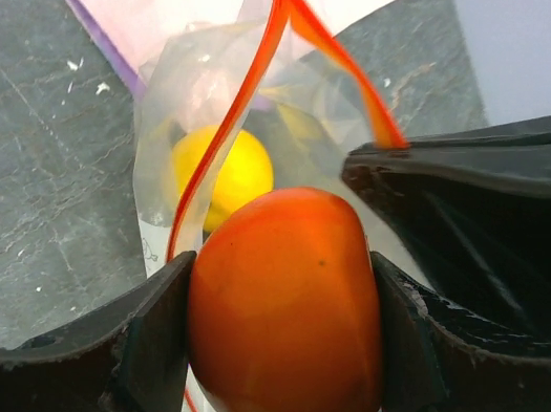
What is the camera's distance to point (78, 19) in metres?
0.314

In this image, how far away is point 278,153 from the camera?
1.200 ft

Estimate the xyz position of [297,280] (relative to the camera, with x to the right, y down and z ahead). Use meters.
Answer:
(0.005, 0.018, 0.101)

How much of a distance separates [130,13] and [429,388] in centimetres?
34.2

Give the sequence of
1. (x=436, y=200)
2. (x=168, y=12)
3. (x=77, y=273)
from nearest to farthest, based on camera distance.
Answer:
(x=436, y=200)
(x=77, y=273)
(x=168, y=12)

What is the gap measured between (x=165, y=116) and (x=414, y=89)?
32.2 centimetres

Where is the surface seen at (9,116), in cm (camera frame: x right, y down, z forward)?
(-18.2, -6.1, 28.4)

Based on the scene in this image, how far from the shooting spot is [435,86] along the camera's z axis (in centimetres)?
52.2

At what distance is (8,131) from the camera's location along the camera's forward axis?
28.3cm

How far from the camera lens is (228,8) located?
37.0 centimetres

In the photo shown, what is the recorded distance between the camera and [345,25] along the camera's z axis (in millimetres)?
448

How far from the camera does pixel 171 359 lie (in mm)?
113

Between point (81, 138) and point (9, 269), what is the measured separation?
0.336 ft

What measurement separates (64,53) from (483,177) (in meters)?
0.313

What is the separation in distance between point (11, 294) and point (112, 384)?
9.64 inches

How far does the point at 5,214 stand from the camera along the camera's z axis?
0.276 metres

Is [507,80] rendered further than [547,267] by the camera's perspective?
Yes

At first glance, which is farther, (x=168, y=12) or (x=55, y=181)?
(x=168, y=12)

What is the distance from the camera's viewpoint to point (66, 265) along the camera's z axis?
290mm

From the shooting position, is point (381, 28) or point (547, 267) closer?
point (547, 267)

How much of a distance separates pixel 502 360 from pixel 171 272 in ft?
0.305

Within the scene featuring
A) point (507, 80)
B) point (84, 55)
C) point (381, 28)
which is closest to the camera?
point (84, 55)

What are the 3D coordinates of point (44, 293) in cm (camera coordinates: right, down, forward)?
(-15.7, 5.9, 28.2)
